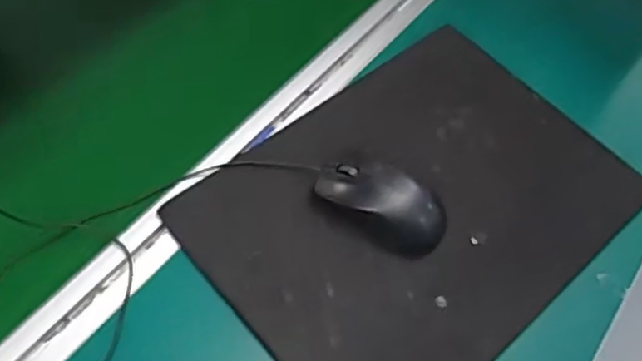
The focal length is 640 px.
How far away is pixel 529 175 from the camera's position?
552 millimetres

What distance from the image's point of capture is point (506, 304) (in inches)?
19.30

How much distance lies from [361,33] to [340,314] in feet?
0.993

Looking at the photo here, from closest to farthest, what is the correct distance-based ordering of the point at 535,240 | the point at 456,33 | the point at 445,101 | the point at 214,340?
the point at 214,340
the point at 535,240
the point at 445,101
the point at 456,33

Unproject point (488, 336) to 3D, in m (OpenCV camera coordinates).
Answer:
(0.125, 0.116, 0.482)

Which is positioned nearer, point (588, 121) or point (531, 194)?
point (531, 194)

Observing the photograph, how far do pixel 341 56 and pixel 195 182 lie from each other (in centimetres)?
20.0

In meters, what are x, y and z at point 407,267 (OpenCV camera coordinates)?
(0.067, 0.067, 0.497)

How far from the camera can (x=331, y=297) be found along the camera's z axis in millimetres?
480

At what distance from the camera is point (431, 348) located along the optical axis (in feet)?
1.542

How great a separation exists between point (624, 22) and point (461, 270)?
402 mm

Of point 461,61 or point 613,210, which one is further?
point 461,61

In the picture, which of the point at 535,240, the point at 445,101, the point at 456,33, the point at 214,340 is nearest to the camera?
the point at 214,340

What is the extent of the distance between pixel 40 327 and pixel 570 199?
43.0 cm

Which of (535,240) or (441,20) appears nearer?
(535,240)

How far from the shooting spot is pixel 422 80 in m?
0.609

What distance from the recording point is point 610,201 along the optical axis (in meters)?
0.553

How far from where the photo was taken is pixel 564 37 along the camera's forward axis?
68.9cm

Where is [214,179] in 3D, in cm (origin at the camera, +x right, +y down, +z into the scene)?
(-8.8, -0.1, 52.9)

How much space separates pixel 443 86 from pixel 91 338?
37.8 cm

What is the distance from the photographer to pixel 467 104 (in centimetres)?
60.2

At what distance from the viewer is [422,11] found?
66.9cm

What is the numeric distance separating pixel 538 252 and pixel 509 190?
0.182 feet
